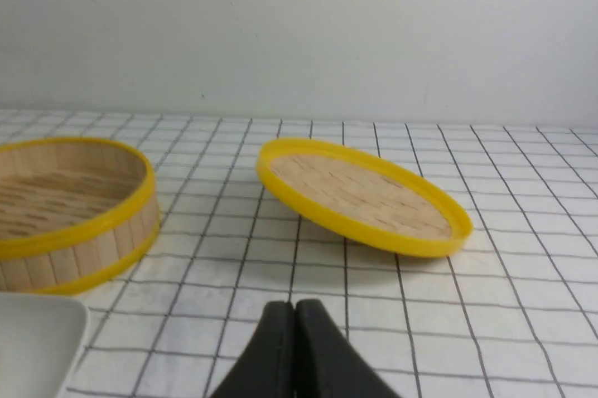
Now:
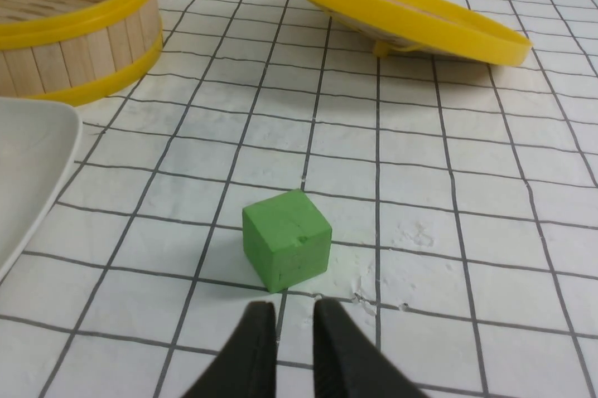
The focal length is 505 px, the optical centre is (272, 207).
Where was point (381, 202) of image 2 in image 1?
hidden
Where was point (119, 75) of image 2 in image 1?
[122, 261]
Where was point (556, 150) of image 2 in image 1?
[501, 307]
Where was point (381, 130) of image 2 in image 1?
[349, 296]
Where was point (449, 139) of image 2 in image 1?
[408, 301]
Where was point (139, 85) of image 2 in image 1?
[138, 267]
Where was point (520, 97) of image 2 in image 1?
[468, 256]
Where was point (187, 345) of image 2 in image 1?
out of view
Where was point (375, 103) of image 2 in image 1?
[343, 270]
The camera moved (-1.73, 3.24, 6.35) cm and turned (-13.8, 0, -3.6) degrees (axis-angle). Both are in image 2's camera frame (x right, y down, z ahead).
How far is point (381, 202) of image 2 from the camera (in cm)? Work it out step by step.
Same point in image 1: hidden, so can't triangulate
Depth ~ 31.8 cm
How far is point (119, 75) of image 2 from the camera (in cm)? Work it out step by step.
Same point in image 1: (122, 261)
Lens distortion: small
With the camera's turn undone = (122, 261) rotated by (13.8, 0, 3.6) degrees = (122, 129)
Disparity in y = 129 - 75 = 54 px
Pixels from centre = 129 - 207 = -78 px
Depth = (focal length * move down - pixels from centre * move ahead) / disparity = (505 * 3.24 - (-78) * 6.35) / 54 = (1636.2 - (-495.3)) / 54 = 2131.5 / 54 = 39.5 cm
